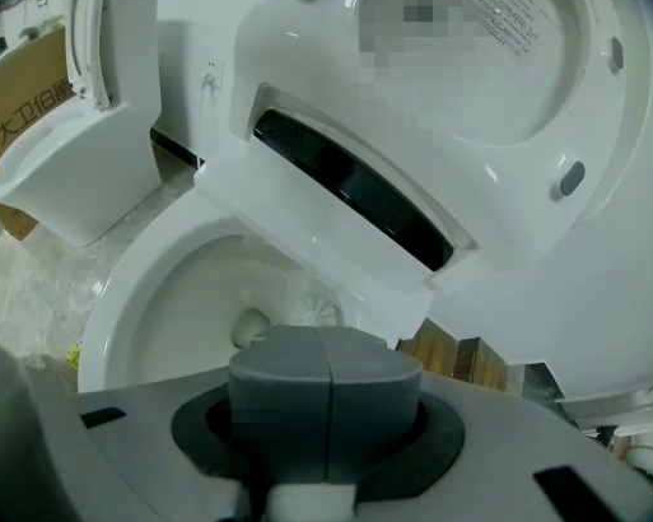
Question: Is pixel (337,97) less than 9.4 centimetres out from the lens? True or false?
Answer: false

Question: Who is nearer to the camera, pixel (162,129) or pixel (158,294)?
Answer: From the camera's viewpoint, the closer of pixel (162,129) and pixel (158,294) is pixel (158,294).

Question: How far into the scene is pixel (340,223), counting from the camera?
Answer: The camera is separated from pixel (340,223) by 24 centimetres.

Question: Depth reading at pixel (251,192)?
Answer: Measured from the camera, pixel (251,192) is 25 centimetres away.

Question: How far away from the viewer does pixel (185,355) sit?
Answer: From the look of it, pixel (185,355) is 30 centimetres from the camera.

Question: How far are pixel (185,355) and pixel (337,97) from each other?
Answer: A straight line from pixel (185,355) to pixel (337,97) would be 47 centimetres long.

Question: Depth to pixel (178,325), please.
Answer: Pixel (178,325) lies at roughly 29 centimetres from the camera.

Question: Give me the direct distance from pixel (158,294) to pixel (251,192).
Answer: Straight-line distance, pixel (158,294) to pixel (251,192): 20 centimetres.

